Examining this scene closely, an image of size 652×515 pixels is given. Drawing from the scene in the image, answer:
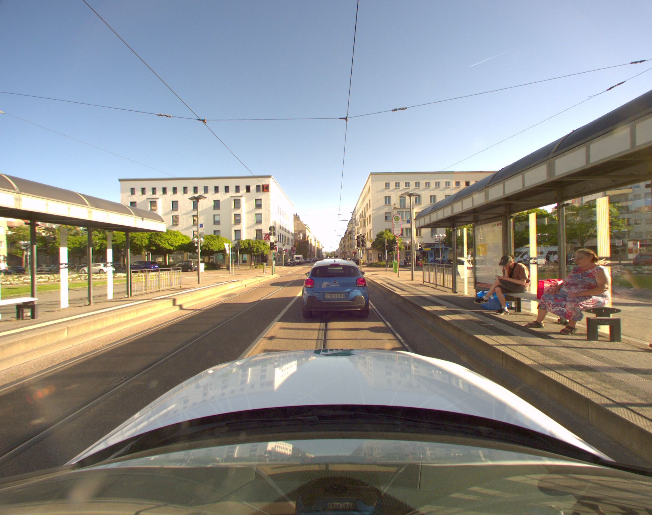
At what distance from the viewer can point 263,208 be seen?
48477mm

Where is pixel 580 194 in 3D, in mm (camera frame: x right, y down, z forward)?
(4167, -1012, 4066)

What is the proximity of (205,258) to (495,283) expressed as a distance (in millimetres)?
51769

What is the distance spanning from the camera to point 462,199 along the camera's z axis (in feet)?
17.3

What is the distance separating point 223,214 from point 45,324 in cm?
4743

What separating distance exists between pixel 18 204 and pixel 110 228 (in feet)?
11.7

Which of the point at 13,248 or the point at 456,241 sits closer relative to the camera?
the point at 456,241

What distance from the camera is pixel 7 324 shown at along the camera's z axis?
5052 mm

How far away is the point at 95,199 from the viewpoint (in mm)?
6197

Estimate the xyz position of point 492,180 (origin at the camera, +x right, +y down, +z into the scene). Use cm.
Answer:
(291, -133, 438)

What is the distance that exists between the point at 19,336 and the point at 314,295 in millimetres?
5076

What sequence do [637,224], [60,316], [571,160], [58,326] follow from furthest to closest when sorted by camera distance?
[637,224] > [60,316] > [58,326] > [571,160]

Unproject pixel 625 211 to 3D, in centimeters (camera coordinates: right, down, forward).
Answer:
(6624, -989, 5474)

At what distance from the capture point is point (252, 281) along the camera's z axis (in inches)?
600

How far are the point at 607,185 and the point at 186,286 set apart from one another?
47.3 ft

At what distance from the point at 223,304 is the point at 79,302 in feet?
14.6

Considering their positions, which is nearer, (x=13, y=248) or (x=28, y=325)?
(x=28, y=325)

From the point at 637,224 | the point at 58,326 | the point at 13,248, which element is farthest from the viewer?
the point at 637,224

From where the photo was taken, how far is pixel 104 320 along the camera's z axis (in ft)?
17.4

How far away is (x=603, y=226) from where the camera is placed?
3832 mm

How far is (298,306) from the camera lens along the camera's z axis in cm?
767

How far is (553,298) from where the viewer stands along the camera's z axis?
3892 millimetres

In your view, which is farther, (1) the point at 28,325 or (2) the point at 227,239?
(2) the point at 227,239
